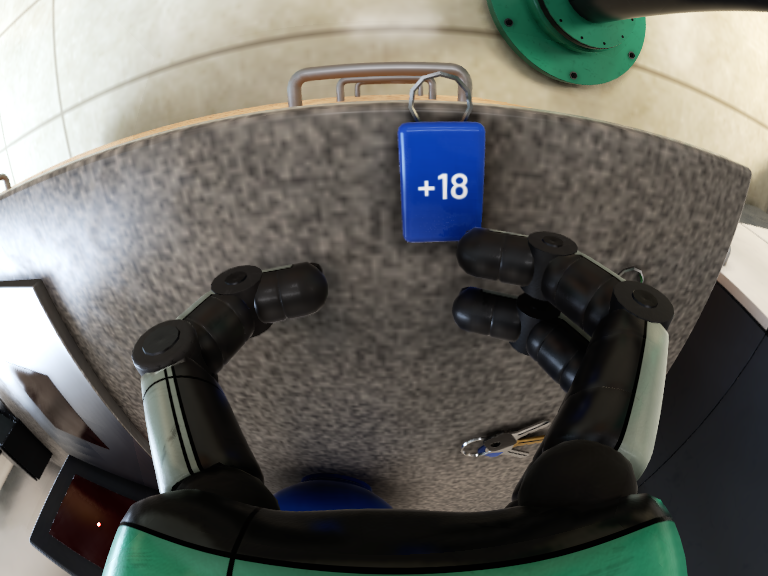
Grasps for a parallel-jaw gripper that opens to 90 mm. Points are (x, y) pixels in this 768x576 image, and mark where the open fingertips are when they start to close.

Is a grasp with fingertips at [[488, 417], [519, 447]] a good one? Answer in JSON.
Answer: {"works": true}

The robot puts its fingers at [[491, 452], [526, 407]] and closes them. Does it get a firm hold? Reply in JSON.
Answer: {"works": false, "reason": "slips"}

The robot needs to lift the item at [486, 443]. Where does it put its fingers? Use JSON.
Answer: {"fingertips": [[492, 422], [519, 442]]}

